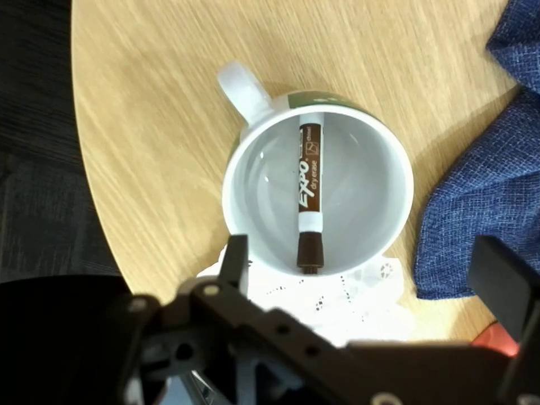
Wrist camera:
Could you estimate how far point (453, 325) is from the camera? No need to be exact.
16 in
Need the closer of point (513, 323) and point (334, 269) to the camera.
point (513, 323)
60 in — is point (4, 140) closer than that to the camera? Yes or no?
yes
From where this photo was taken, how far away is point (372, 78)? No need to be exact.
12 in
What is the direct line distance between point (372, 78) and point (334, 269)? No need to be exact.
6 in
